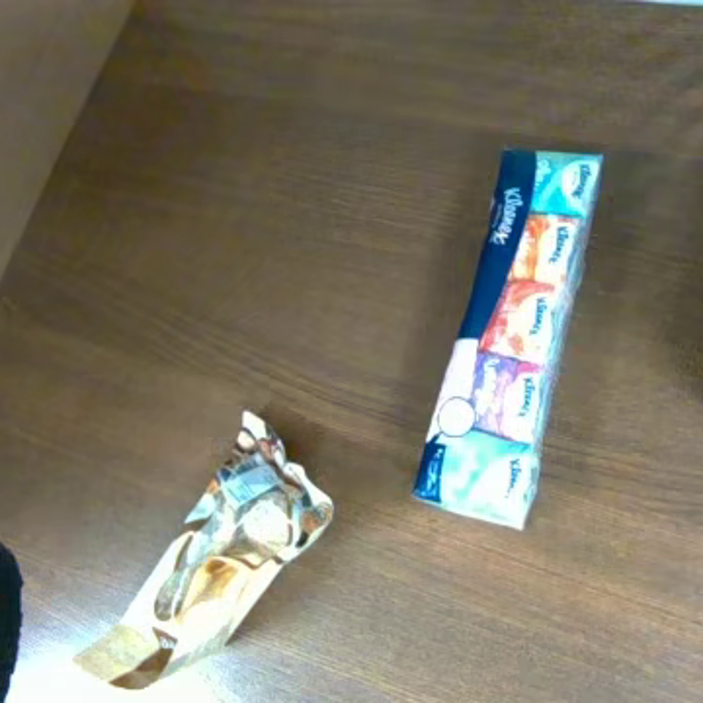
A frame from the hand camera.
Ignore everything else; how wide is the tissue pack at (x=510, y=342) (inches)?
2.7 inches
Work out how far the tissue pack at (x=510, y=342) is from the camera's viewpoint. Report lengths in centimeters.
42.9 centimeters
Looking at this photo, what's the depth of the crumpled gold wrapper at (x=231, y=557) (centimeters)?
45.0 centimeters
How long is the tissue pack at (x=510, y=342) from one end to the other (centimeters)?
26.6 centimeters
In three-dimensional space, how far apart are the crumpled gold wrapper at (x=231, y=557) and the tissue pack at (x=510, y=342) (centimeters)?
24.8 centimeters
